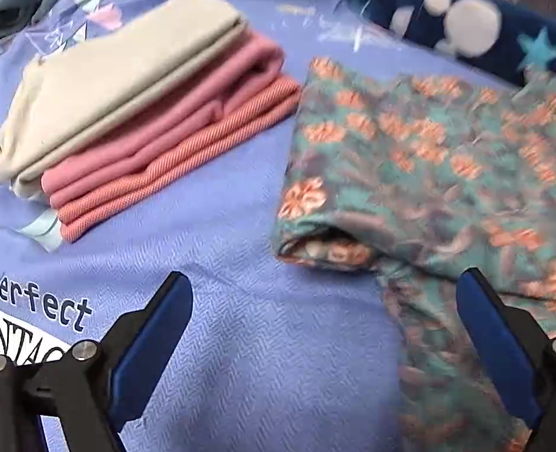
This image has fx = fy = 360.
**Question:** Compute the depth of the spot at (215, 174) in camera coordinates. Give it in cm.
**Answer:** 21.3 centimetres.

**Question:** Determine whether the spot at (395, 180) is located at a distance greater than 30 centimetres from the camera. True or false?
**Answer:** False.

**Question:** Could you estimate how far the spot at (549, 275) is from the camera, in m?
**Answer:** 0.139 metres.

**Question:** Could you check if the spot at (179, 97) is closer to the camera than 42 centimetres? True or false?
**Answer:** True.

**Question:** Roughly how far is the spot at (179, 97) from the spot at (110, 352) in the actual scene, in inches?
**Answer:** 7.3 inches.

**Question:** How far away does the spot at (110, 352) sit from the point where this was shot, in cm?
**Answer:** 7.7 centimetres.

